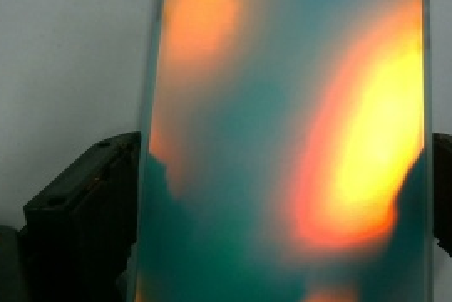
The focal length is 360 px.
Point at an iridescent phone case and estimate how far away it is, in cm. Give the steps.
Pixel: (282, 254)
Opposite edges: (144, 142), (424, 142)
Apparent size = 424 − 144 = 280 px
True size ≈ 6.5 cm
Depth = focal length × true size / apparent size = 360 × 6.5 / 280 = 8.4 cm
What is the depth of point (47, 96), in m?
0.105
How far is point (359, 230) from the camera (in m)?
0.081
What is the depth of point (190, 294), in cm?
8.0
